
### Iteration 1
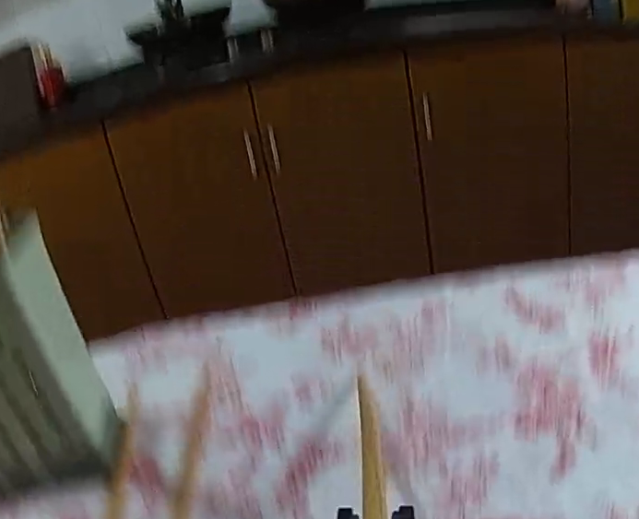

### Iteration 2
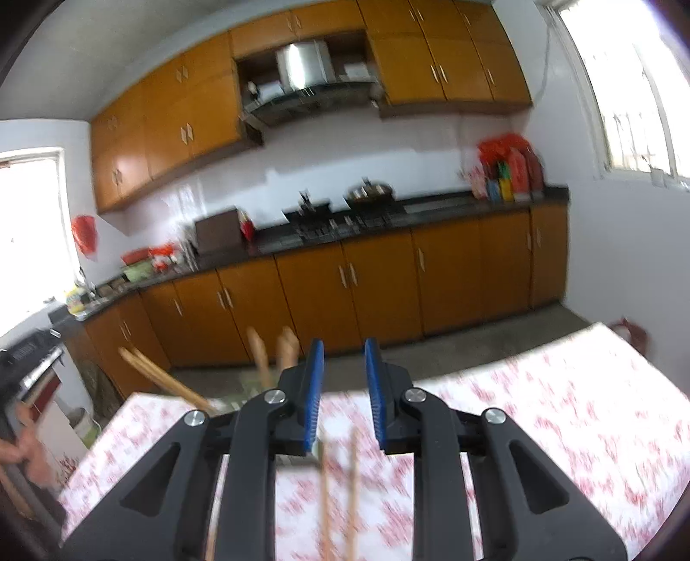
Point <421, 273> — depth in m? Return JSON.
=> {"answer_m": 1.43}
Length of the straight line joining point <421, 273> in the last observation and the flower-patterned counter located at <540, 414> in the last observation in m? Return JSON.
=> {"answer_m": 1.17}
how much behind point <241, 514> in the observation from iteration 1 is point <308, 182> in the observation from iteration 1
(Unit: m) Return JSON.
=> {"answer_m": 1.18}
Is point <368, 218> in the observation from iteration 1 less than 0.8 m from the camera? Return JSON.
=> {"answer": false}
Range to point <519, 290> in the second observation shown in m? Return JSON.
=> {"answer_m": 1.45}
